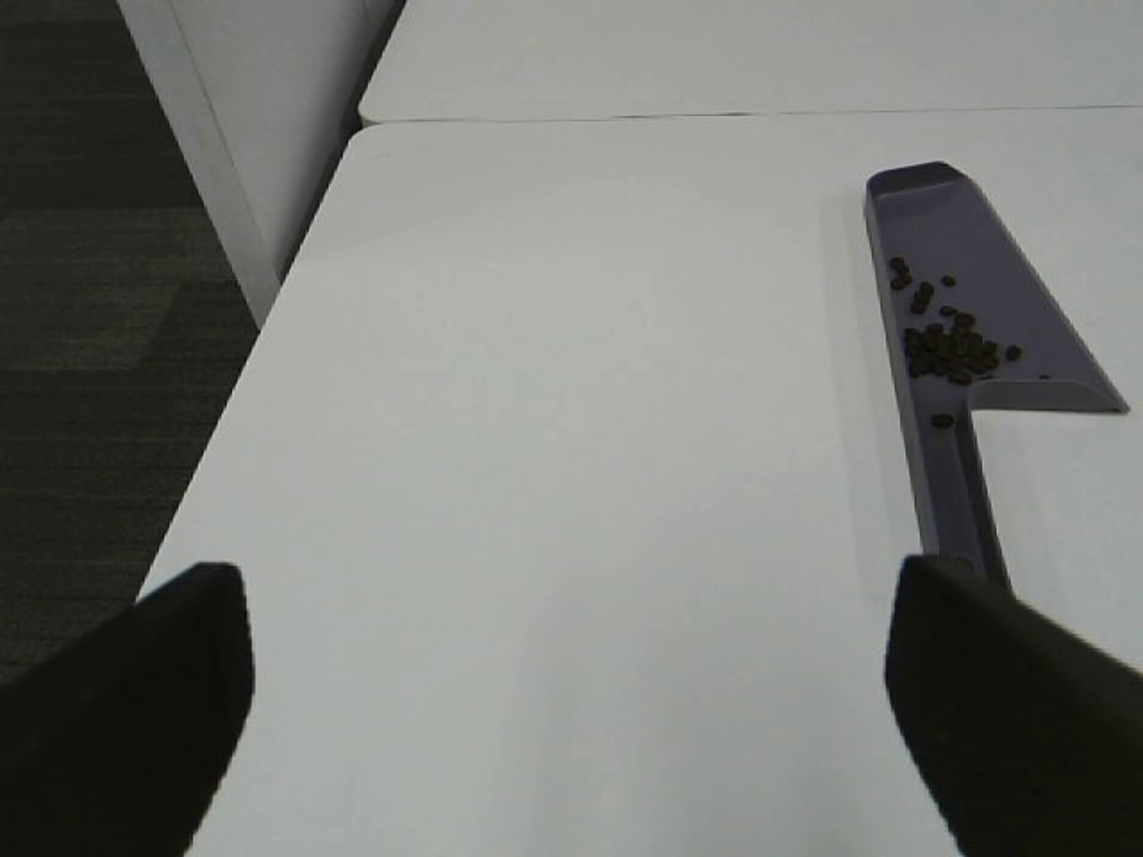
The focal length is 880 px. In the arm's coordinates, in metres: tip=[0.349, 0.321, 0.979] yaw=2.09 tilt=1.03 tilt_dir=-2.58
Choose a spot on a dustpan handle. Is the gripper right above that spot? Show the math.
Dustpan handle: at (959, 509)
Spot straight below the gripper: below the image
Offset right in the image ~ 0.177 m
Offset up in the image ~ 0.169 m
Image right, in the arm's axes = (cos(yaw), sin(yaw)) = (cos(2.09), sin(2.09)) = (-0.496, 0.868)
Image up, in the arm's axes = (-sin(yaw), cos(yaw)) = (-0.868, -0.496)
Move = offset right * image right + offset up * image up = 0.177 * (-0.496, 0.868) + 0.169 * (-0.868, -0.496) = (-0.234, 0.070) m
Target = tip + move = (0.349, 0.321) + (-0.234, 0.070) = (0.115, 0.391) m
Distance to move = sqrt((-0.234)**2 + 0.070**2) = 0.244 m
Lined up (within 0.02 m)? 0.244 >= 0.02, so no
